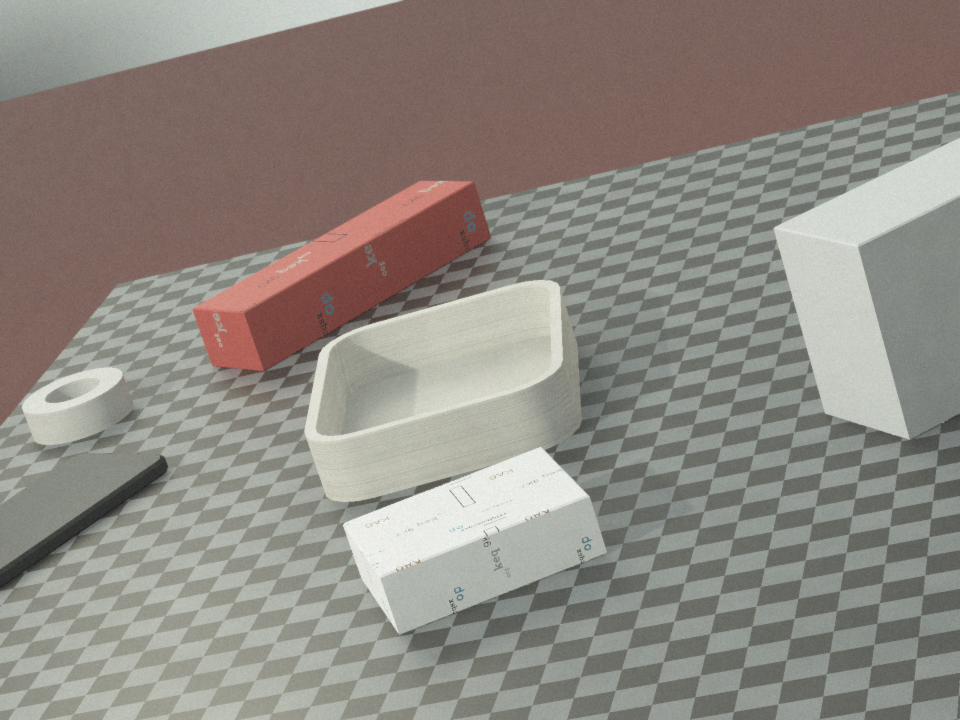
### which of pixel 238,284 and pixel 81,99 does the camera see from farther away
Pixel 81,99.

### Compare pixel 687,57 with the tray at 442,376: which one is closer to the camera?
The tray at 442,376.

### Which is farther out, the box at 341,275 or pixel 736,599?
The box at 341,275.

### Estimate the distance from the camera to pixel 703,463.
About 1.3 metres.

### Find the distance between pixel 844,365 and the camera.
About 1.3 metres.

